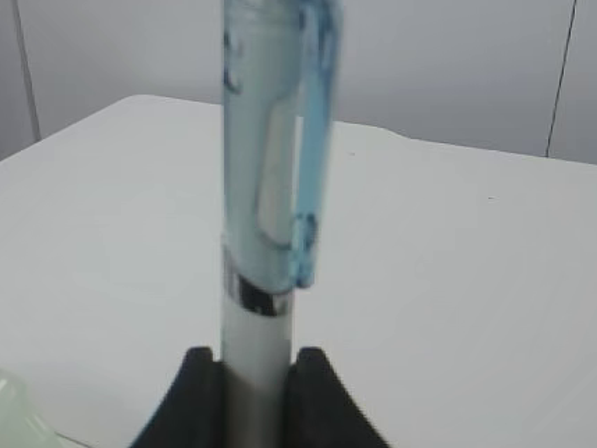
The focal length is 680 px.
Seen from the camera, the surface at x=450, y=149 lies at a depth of 83.9 cm.
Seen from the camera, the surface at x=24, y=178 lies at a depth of 78.4 cm.
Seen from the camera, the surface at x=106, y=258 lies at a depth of 62.5 cm.
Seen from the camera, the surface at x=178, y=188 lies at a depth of 75.4 cm.
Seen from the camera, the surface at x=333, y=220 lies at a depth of 68.4 cm.
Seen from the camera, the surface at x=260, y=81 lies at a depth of 9.1 cm.
